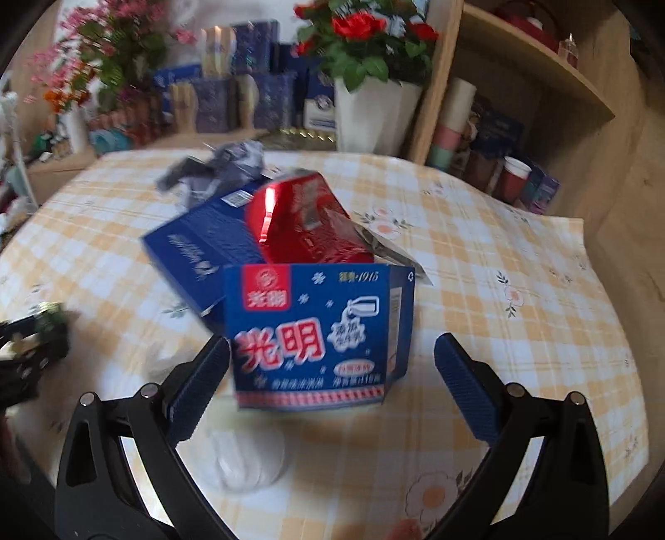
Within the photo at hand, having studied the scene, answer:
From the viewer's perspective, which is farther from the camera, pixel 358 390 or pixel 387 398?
pixel 387 398

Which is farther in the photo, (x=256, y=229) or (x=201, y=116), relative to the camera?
(x=201, y=116)

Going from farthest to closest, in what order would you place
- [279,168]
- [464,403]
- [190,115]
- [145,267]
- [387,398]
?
[190,115] → [279,168] → [145,267] → [387,398] → [464,403]

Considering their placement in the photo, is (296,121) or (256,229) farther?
(296,121)

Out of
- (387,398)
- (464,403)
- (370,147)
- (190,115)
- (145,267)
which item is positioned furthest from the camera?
(190,115)

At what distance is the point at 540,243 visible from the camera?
352 mm

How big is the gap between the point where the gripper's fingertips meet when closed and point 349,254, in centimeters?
7.0

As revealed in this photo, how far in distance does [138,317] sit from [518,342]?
0.354 meters

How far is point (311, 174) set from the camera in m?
0.177

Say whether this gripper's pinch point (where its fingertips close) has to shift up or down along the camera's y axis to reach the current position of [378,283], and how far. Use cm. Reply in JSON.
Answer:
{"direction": "up", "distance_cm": 2.8}

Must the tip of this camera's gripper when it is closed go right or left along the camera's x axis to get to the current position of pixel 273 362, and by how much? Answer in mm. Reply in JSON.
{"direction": "left", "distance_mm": 31}

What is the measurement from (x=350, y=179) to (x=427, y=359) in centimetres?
28.8

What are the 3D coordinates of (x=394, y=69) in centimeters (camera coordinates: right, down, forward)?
(10.1, -32.1, 31.8)

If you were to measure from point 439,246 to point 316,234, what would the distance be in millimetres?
174

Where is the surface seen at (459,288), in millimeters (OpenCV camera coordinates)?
(131, 23, 243)

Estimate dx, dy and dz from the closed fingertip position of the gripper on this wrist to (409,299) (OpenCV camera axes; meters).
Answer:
(0.046, -0.016, 0.022)

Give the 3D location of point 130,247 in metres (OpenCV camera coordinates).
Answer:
(-0.227, -0.021, 0.221)

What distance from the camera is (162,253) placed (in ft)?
0.546

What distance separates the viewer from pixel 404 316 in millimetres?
147

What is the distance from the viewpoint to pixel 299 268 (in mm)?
122

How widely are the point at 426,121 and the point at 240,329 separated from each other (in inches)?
16.85

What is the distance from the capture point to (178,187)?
12.39 inches

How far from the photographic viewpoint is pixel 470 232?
0.322 meters

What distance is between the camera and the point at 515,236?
1.132 feet

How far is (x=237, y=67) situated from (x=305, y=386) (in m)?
0.729

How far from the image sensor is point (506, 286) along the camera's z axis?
9.97 inches

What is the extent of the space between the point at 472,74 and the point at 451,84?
0.322 metres
